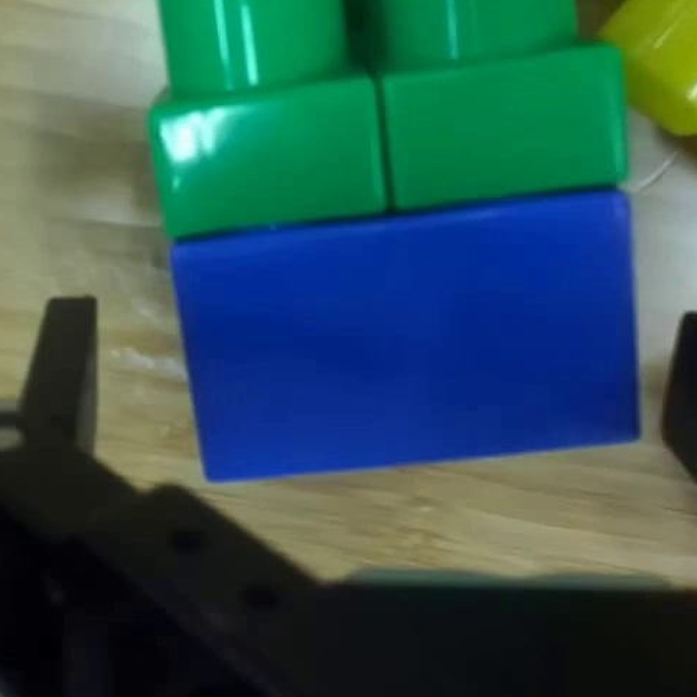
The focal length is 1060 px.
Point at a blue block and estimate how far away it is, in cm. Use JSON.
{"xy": [403, 341], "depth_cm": 15.6}
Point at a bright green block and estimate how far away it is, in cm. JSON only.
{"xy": [505, 127], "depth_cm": 14.9}
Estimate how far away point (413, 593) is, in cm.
9.4
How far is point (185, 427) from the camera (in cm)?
22.8
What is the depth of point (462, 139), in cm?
15.0
